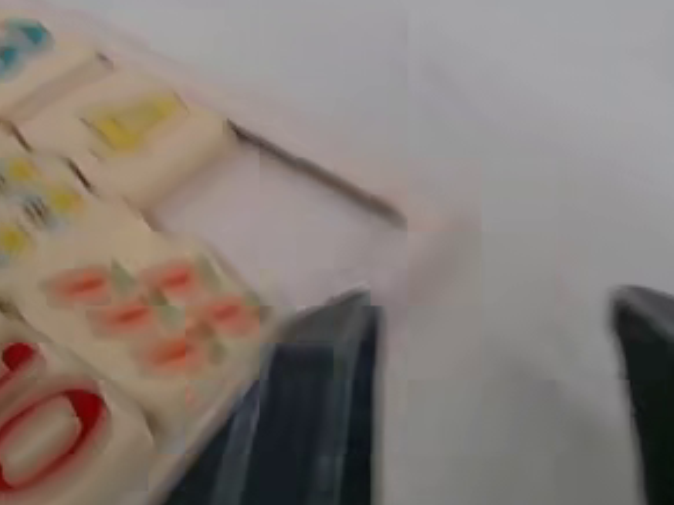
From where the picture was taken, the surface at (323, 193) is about 17.2 cm away.
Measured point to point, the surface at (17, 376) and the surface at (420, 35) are 11.5 cm apart.
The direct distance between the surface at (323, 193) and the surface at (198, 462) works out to 10.5 cm.
